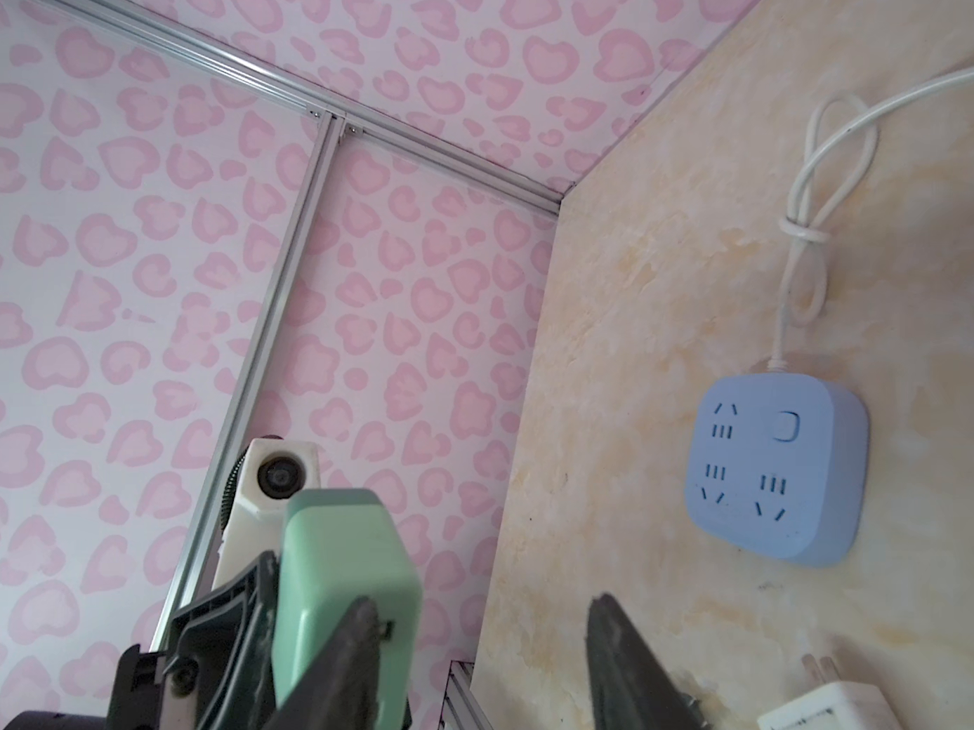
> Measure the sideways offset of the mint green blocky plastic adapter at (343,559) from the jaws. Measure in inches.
left: 1.2 in
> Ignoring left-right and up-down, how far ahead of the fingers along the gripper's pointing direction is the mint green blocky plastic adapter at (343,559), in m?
0.010 m
